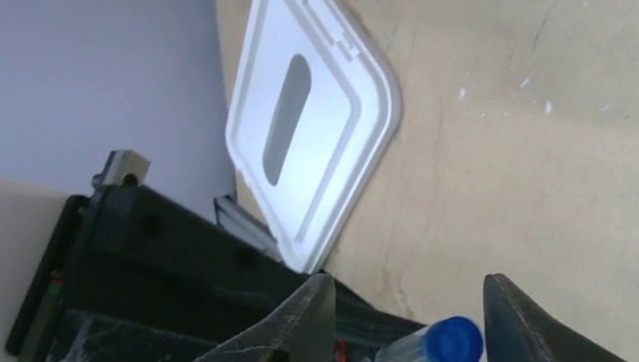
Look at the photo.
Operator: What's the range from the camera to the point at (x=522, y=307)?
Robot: That's 107 millimeters.
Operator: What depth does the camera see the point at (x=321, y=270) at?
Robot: Roughly 622 millimeters from the viewpoint.
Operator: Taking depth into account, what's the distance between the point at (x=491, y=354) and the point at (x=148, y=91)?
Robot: That's roughly 689 millimeters.
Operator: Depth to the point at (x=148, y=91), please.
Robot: About 749 millimeters.
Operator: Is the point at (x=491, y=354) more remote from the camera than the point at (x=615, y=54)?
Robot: No
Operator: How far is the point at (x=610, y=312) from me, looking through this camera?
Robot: I'd say 308 millimeters.
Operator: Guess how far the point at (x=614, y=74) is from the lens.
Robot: Approximately 279 millimeters.
